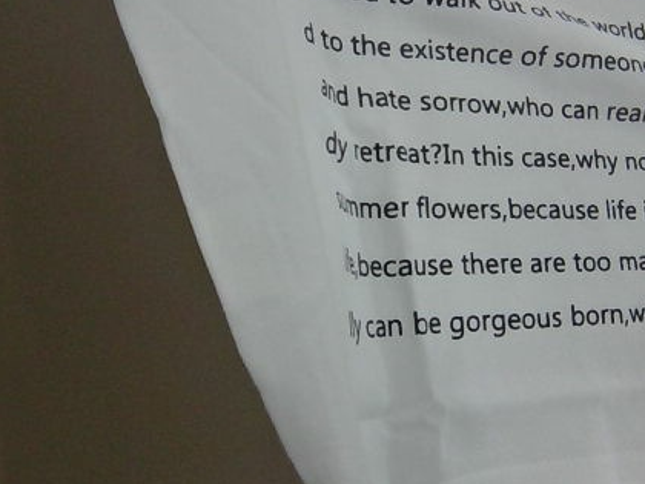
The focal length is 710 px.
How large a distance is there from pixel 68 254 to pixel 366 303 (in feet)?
0.358

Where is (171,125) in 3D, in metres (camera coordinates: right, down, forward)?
(-0.043, -0.033, 0.201)

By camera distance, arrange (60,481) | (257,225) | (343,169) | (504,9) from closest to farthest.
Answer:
1. (257,225)
2. (60,481)
3. (343,169)
4. (504,9)

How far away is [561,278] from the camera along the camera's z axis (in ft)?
0.995

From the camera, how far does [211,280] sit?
0.844ft

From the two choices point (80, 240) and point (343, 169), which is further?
point (343, 169)

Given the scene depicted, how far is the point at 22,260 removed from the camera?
0.238 m

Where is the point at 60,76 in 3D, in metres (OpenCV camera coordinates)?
(-0.092, -0.059, 0.249)

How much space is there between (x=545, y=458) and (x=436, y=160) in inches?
4.96

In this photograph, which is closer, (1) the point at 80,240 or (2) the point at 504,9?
(1) the point at 80,240

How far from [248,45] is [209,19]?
1.4 centimetres

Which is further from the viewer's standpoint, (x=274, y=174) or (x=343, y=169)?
(x=343, y=169)

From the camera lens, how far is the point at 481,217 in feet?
0.968

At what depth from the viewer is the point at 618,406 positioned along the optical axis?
30.3 centimetres

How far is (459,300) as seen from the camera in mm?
286

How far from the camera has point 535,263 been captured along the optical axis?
0.300m

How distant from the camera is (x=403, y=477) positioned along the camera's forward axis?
10.60 inches

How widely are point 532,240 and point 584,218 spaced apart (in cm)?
2.9

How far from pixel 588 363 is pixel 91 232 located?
0.206m

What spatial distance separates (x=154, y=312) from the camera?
0.250 m

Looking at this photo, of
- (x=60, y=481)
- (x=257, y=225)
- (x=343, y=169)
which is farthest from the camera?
(x=343, y=169)

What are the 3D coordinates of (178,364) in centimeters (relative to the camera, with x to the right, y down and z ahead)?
(-5.0, 4.3, 25.1)

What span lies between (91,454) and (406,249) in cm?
13.5
